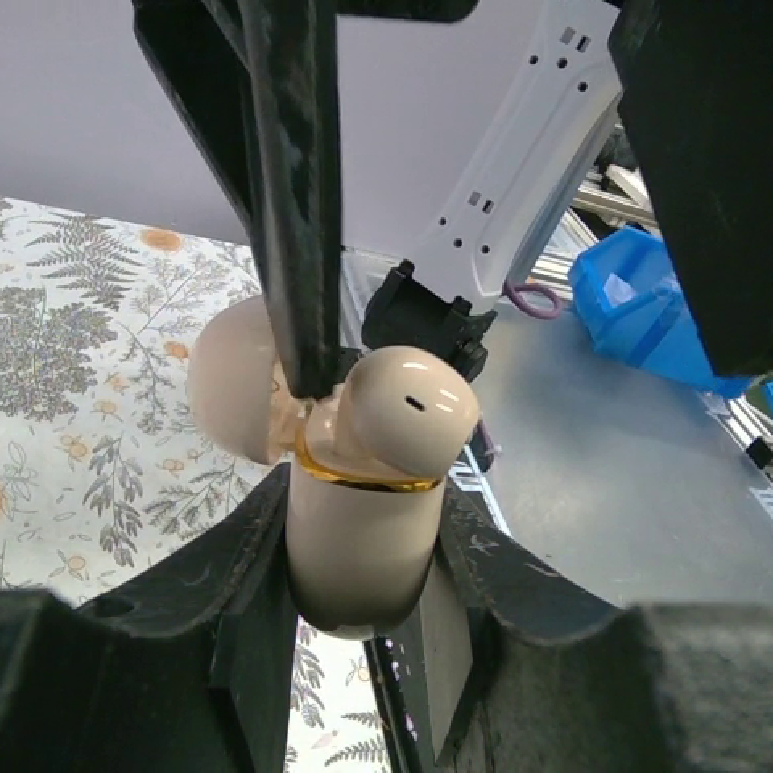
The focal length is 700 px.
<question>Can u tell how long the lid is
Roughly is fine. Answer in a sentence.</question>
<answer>Physically, the lid is about 2 centimetres in length.</answer>
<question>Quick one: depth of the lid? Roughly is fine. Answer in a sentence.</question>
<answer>The camera is separated from the lid by 9 centimetres.</answer>
